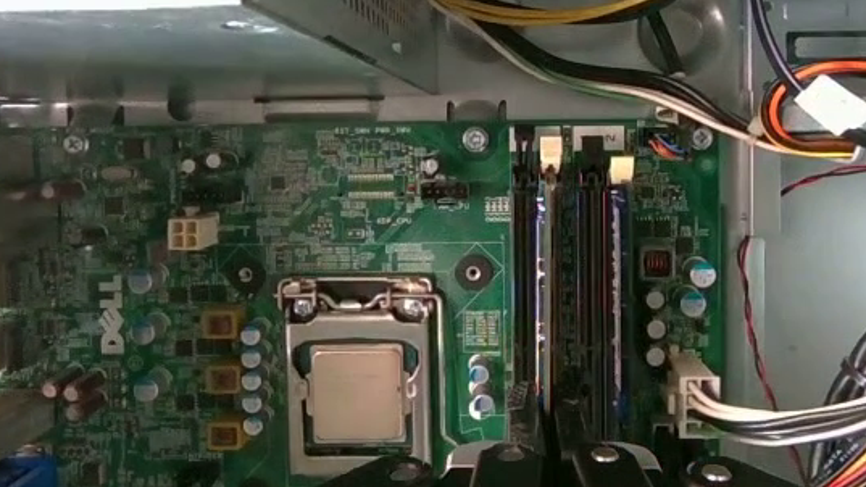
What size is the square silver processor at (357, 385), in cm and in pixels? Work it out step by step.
Actual size ≈ 3.3 cm
Opposite edges: (357, 344), (357, 444)
Size in the image = 444 - 344 = 100 px
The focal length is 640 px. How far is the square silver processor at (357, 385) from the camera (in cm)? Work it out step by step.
Depth = focal length · actual size / size in the image = 640 · 3.3 / 100 = 21.1 cm
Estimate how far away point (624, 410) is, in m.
0.187
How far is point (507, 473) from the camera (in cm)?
9.9
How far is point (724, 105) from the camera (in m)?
0.215
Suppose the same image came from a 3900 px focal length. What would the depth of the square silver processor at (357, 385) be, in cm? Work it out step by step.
Depth = focal length · actual size / size in the image = 3900 · 3.3 / 100 = 128.7 cm
